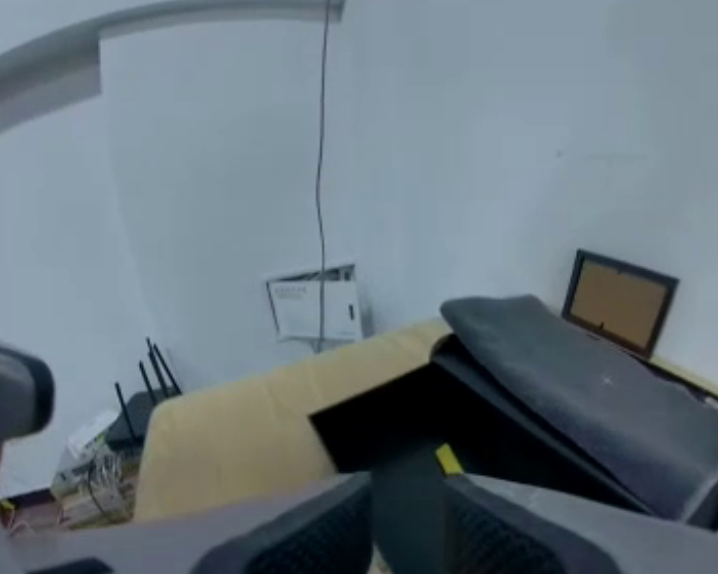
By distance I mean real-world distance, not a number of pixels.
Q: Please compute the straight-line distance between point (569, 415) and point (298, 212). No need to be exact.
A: about 886 mm
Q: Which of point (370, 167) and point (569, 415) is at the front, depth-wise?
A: point (569, 415)
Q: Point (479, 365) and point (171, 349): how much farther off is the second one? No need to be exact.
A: about 680 mm
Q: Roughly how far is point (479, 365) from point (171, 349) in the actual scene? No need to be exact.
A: about 978 mm
